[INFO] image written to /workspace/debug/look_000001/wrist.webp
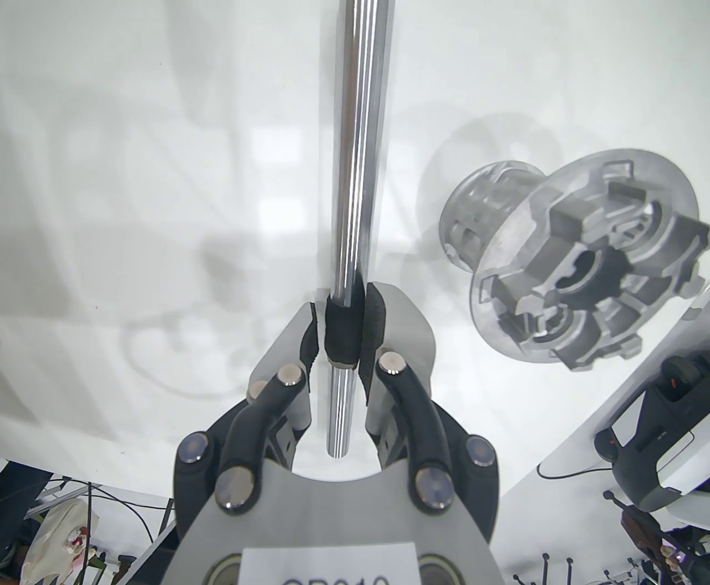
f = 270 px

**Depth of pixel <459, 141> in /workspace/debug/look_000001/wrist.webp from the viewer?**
3.8 inches

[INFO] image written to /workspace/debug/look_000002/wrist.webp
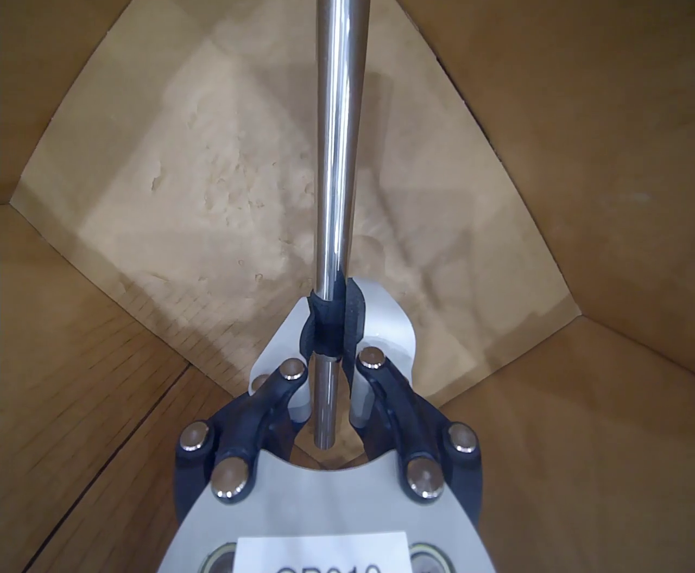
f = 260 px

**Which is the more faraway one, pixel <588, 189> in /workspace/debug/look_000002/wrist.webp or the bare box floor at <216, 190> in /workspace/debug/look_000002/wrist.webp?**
The bare box floor at <216, 190> in /workspace/debug/look_000002/wrist.webp

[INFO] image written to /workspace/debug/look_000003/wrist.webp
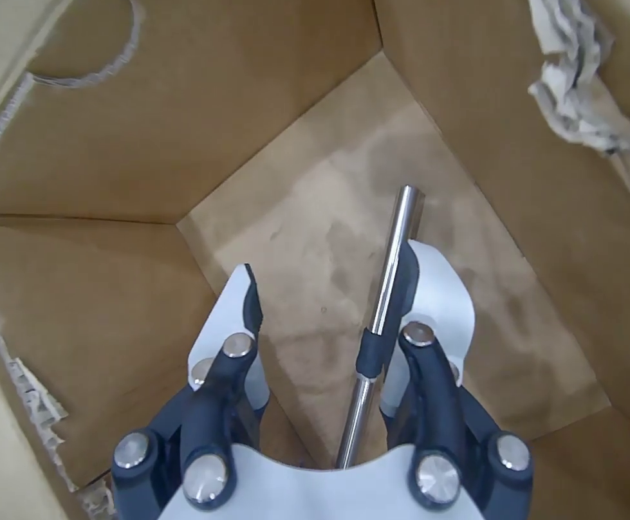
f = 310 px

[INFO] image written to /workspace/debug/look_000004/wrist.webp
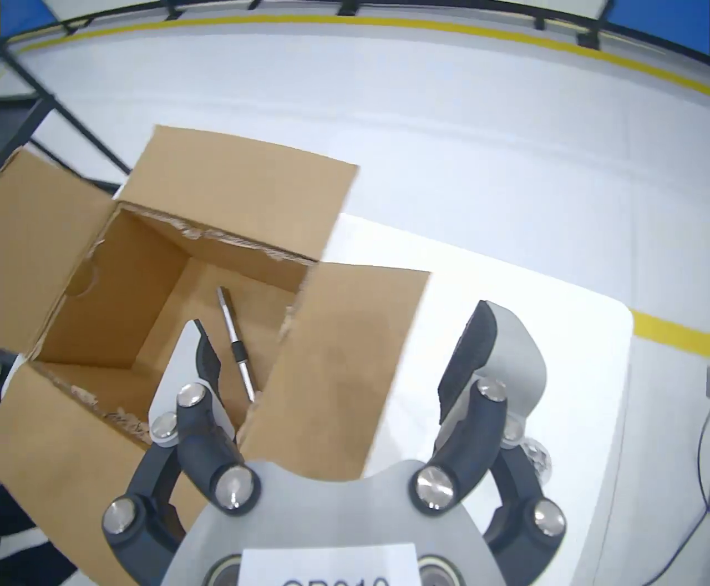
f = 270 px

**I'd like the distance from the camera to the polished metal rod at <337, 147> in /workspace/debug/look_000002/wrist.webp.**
3.6 inches

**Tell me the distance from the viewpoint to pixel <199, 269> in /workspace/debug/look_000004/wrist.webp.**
18.2 inches

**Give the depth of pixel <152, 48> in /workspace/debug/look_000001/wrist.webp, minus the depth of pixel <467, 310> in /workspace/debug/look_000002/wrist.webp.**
-3.1 inches

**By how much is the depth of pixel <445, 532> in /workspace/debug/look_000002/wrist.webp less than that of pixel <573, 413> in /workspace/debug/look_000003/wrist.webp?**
5.5 inches

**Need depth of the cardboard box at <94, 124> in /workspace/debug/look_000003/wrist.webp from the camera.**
5.8 inches

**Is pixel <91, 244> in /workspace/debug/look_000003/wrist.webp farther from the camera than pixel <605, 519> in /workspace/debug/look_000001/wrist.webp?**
No

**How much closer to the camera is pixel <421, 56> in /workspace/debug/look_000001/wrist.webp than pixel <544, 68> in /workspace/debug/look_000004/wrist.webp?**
50.2 inches

